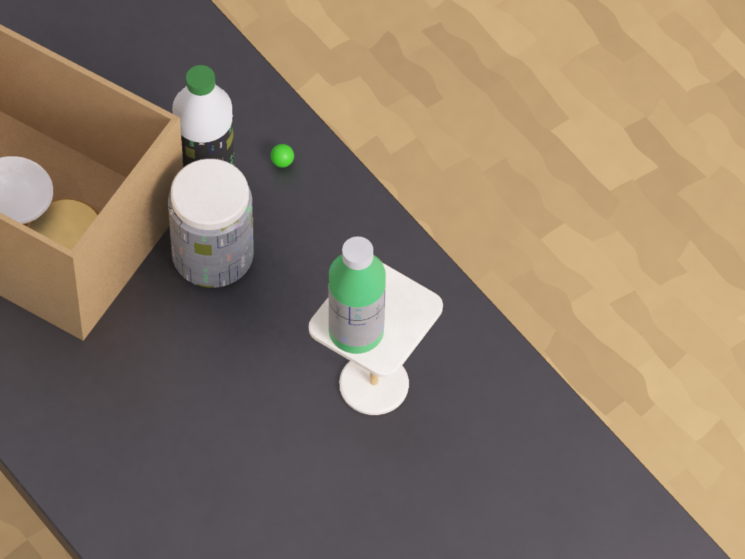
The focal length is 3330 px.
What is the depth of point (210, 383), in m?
3.50
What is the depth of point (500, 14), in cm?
460.0
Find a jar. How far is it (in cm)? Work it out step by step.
Pixel: (211, 223)
Opposite edges: (169, 224), (251, 221)
Size in the image = √((251 − 169)² + (224 − 221)²) = 82 px
Actual size ≈ 8.6 cm
Depth = focal length × actual size ÷ size in the image = 3330 × 8.6 ÷ 82 = 349.2 cm
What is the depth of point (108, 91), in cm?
349.1
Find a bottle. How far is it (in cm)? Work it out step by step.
Pixel: (356, 298)
Opposite edges: (329, 294), (385, 295)
Size in the image = √((385 − 329)² + (295 − 294)²) = 56 px
Actual size ≈ 5.5 cm
Depth = focal length × actual size ÷ size in the image = 3330 × 5.5 ÷ 56 = 327.1 cm
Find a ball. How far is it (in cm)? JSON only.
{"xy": [281, 155], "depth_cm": 361.7}
